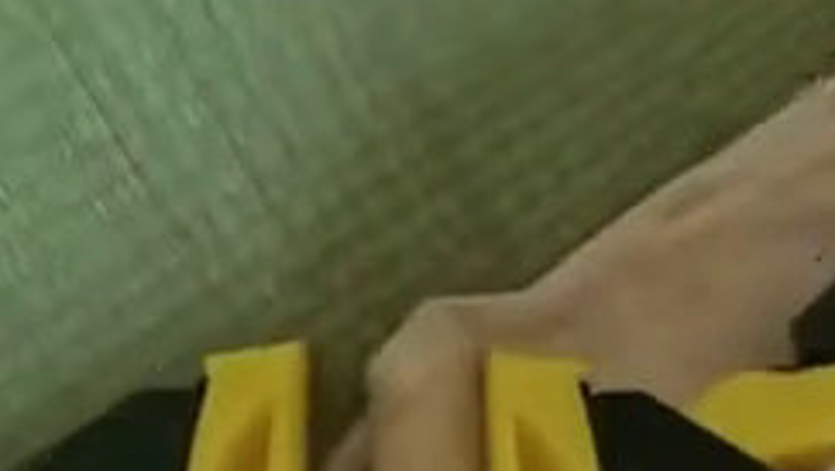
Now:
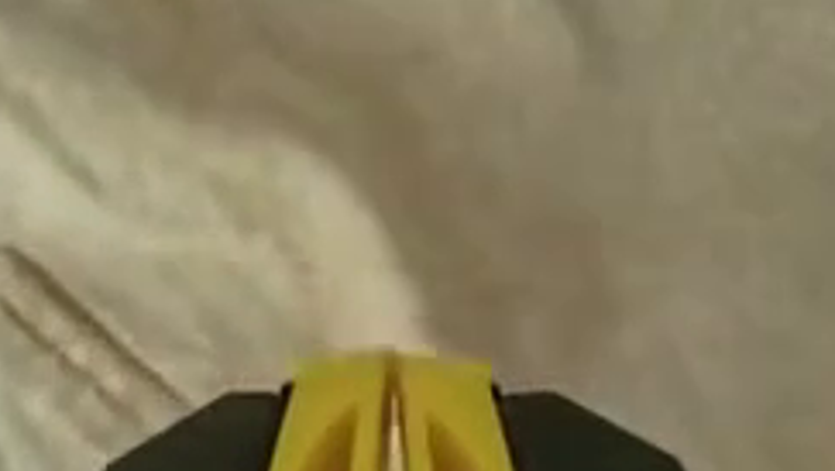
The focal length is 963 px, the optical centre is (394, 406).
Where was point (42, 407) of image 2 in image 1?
out of view
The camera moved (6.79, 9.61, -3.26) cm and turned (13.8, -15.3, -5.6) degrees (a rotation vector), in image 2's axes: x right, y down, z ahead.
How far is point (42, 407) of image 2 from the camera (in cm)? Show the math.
Same point in image 1: out of view, so can't triangulate
Estimated depth ≈ 17.9 cm
